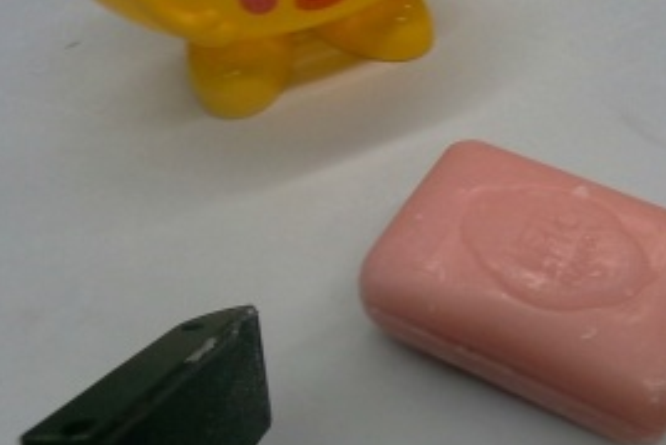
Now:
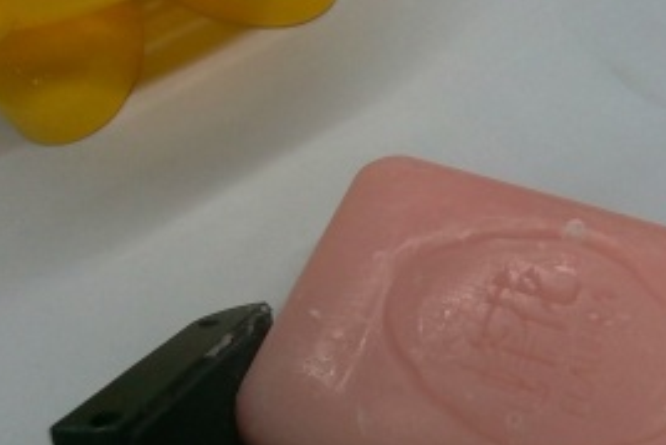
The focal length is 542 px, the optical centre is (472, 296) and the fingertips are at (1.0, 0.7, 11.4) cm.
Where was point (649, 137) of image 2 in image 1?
[643, 163]
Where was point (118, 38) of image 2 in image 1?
[280, 55]
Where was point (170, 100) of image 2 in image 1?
[308, 100]
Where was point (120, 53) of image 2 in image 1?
[279, 65]
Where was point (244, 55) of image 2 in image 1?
[361, 77]
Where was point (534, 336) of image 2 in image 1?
[550, 243]
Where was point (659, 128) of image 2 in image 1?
[651, 158]
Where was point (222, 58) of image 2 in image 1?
[346, 77]
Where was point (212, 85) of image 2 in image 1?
[338, 94]
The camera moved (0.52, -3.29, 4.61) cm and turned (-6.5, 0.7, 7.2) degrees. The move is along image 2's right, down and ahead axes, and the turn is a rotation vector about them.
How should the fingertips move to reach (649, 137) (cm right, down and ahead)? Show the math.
Match in image 1: (643, 163)
Lens distortion: small
Without the rotation = (643, 163) rotated by (6.5, -0.7, -7.2) degrees = (619, 75)
Shift in y = 75 - 137 = -62 px
Pixels from centre = 75 - 296 = -221 px
Depth = (focal length * move down - pixels from centre * move ahead) / shift = (542 * (-3.29) - (-221) * 4.61) / (-62) = (-1783.18 - (-1018.81)) / (-62) = -764.37 / (-62) = 12.3 cm
Right of the camera = (x - centre x) * depth / focal length = (649 - 472) * 12.3 / 542 = 4.0 cm
Down from the camera = (y - centre y) * depth / focal length = (137 - 296) * 12.3 / 542 = -3.6 cm
Offset = (right, down, depth) - fingertips = (4.0, -3.6, 12.3) - (1.0, 0.7, 11.4) = (3.0, -4.3, 0.9) cm
Between the fingers? no
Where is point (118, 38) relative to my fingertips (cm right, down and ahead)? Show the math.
Match in image 1: (280, 55)
Lens distortion: small
Without the rotation = (280, 55) rotated by (6.5, -0.7, -7.2) degrees = (227, 5)
Shift in x = 227 - 118 = 109 px
Pixels from centre = 227 - 472 = -245 px
Depth = (focal length * move right - pixels from centre * move ahead) / shift = (542 * 0.52 - (-245) * 4.61) / 109 = (281.84 - (-1129.45)) / 109 = 1411.29 / 109 = 12.9 cm
Right of the camera ≈ -8.6 cm
Down from the camera ≈ -6.2 cm
Offset = (right, down, depth) - fingertips = (-8.6, -6.2, 12.9) - (1.0, 0.7, 11.4) = (-9.6, -6.9, 1.5) cm
Between the fingers? no
